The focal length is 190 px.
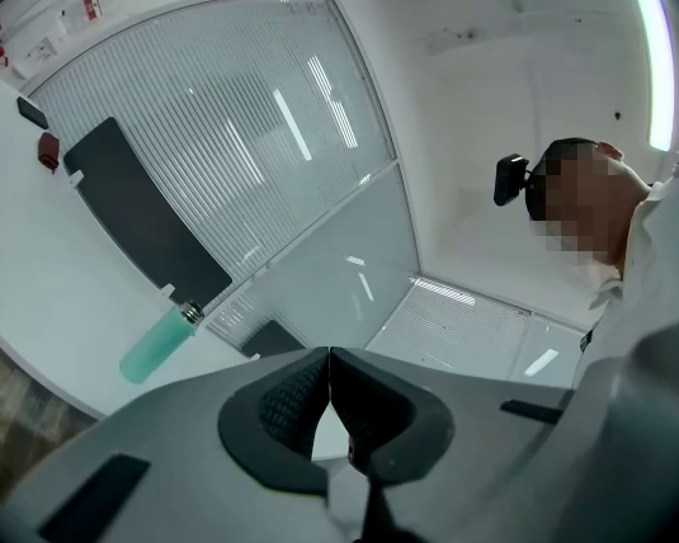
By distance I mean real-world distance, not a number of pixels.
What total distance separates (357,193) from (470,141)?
2.991 ft

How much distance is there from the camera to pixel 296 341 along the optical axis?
1.119 metres

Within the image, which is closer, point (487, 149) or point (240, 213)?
point (240, 213)

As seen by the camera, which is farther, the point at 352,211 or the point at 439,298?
the point at 439,298

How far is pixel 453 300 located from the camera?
1715mm

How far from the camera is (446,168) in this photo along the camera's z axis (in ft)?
4.125

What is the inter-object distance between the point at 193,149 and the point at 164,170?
0.452 ft

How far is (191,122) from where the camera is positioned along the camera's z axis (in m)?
0.479

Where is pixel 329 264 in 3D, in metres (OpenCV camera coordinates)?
(-0.061, -0.042, 1.149)

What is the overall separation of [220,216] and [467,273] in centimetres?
205.3

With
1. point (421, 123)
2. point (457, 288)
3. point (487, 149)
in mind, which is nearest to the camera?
point (487, 149)

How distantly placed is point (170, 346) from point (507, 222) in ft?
6.344

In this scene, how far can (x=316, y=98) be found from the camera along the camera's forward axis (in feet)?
2.524

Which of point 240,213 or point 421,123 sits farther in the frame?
point 421,123

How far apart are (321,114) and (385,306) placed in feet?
5.153

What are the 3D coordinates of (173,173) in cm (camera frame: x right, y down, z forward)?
(-61.2, -35.5, 50.8)

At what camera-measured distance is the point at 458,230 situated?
152.7cm

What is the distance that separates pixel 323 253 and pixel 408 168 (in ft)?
3.333

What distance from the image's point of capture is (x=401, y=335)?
5.565 ft

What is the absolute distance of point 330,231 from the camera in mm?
1085

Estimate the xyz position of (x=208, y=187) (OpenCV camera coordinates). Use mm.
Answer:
(-515, -328, 617)

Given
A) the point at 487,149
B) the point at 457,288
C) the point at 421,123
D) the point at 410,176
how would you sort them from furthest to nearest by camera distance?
the point at 457,288
the point at 410,176
the point at 421,123
the point at 487,149

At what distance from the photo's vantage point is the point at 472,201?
50.79 inches
